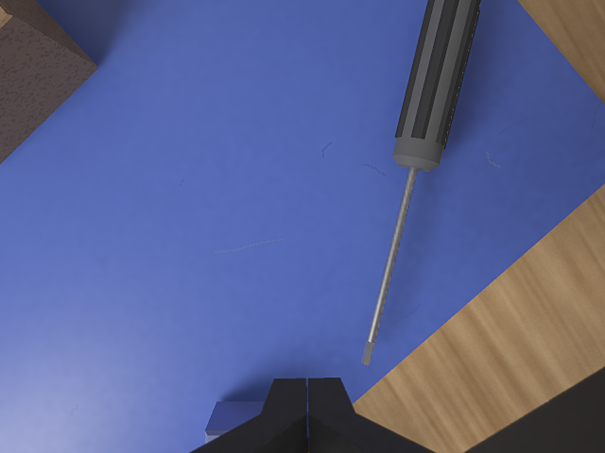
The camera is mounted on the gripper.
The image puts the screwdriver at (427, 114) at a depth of 15.0 cm.
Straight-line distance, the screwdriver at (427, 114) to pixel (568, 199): 7.6 cm.
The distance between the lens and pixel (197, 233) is 17.3 cm.
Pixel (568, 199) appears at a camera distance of 17.2 cm.
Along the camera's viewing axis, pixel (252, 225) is 17.3 cm out.
